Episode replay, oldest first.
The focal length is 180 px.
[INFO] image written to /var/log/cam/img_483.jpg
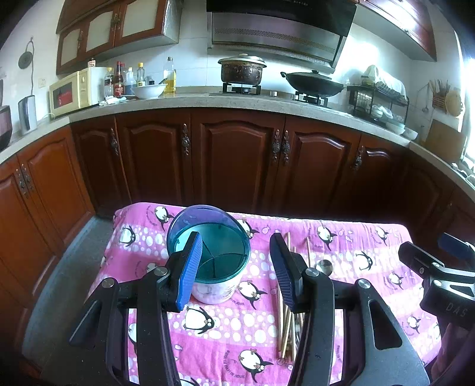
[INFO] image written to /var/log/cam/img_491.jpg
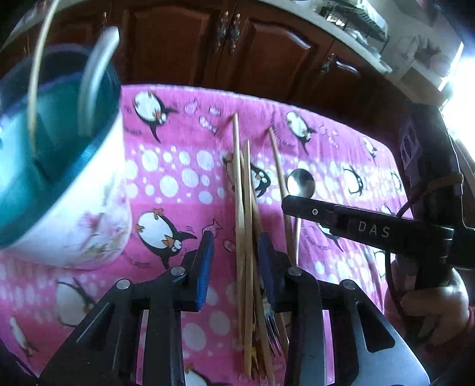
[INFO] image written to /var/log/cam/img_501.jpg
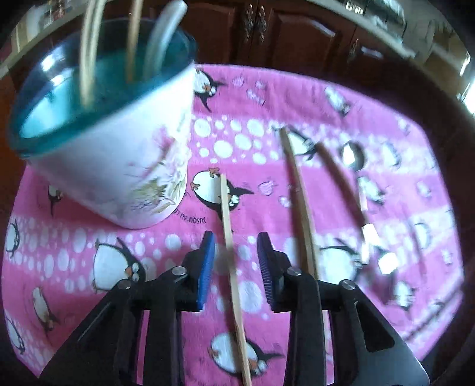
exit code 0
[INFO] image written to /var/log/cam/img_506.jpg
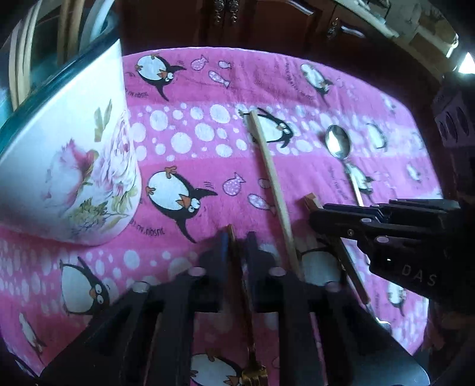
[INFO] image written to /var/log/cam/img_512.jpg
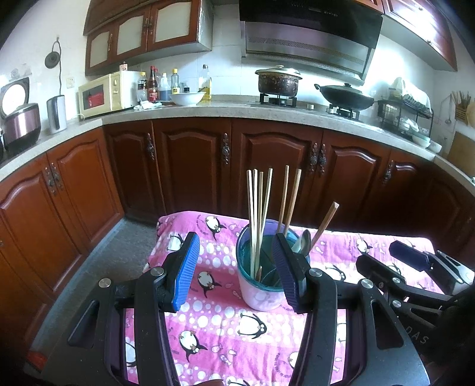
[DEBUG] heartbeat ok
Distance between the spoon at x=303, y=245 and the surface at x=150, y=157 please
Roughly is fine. 88 centimeters
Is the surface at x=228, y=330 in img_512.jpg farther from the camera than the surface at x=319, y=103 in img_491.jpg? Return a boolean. False
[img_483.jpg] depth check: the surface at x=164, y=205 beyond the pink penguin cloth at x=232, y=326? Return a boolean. True
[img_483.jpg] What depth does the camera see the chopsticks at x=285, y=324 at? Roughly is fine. 25 centimeters
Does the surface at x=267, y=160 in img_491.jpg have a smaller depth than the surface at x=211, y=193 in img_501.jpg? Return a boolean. False
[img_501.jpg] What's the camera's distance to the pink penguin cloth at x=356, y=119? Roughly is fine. 22 centimeters
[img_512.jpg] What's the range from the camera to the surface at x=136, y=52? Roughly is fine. 82 centimeters
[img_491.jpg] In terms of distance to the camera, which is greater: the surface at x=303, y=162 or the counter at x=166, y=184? The surface at x=303, y=162
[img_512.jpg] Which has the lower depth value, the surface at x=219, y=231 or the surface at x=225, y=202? The surface at x=219, y=231
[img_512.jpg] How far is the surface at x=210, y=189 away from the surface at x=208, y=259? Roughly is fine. 59 centimeters
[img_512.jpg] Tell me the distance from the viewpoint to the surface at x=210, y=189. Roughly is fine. 94 centimeters
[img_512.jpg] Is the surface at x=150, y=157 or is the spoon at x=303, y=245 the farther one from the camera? The surface at x=150, y=157
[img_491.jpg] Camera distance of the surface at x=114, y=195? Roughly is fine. 8 centimeters
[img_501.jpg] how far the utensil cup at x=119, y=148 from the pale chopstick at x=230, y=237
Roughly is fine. 11 centimeters
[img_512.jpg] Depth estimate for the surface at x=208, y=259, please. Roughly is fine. 38 centimeters
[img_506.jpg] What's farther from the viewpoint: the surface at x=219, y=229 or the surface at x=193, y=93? The surface at x=193, y=93
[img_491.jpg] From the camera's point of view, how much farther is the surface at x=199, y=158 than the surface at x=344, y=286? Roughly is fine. 13 centimeters
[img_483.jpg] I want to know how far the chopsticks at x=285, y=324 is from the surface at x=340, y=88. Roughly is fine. 106 centimeters
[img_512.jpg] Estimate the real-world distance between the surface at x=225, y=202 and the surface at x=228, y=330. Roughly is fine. 74 centimeters
